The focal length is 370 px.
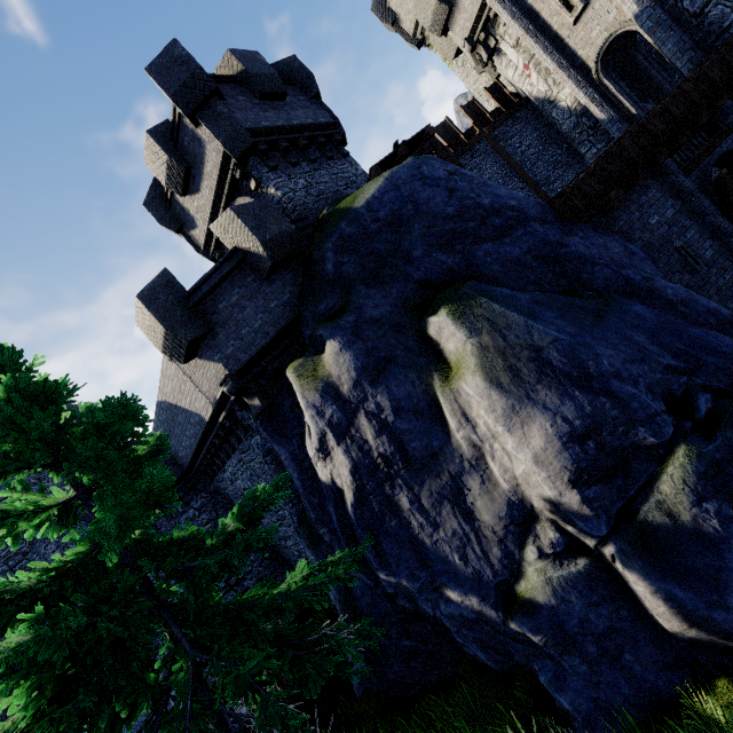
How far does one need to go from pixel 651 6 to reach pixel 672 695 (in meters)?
18.5

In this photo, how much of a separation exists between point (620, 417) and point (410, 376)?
3.52 meters

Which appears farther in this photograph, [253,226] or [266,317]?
[266,317]

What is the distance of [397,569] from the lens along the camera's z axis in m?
6.75

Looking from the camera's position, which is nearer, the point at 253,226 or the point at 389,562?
the point at 389,562

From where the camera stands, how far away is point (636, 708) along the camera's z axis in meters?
4.92

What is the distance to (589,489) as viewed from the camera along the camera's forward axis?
5.30 metres

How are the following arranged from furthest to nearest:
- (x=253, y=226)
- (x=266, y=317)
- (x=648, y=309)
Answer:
(x=266, y=317)
(x=253, y=226)
(x=648, y=309)

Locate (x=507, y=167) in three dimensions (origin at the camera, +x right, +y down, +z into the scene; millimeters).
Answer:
(6814, -9573, 17656)

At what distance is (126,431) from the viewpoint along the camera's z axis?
5.92 m

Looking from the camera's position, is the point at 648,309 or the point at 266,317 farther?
the point at 266,317

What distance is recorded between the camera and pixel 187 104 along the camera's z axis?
445 inches

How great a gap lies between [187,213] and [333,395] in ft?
37.4

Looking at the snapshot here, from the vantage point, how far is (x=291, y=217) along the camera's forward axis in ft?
40.2

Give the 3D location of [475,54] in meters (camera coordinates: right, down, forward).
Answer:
(5.39, -15.37, 18.05)

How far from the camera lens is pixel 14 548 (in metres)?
5.28

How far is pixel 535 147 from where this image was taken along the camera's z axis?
18.0 m

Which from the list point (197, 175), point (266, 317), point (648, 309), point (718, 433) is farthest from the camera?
point (197, 175)

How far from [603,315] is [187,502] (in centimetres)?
1953

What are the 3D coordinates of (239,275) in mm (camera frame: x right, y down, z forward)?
(-3521, -2533, 10195)

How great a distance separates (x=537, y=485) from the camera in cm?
571

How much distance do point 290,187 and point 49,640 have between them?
482 inches

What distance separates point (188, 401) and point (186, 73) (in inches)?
406
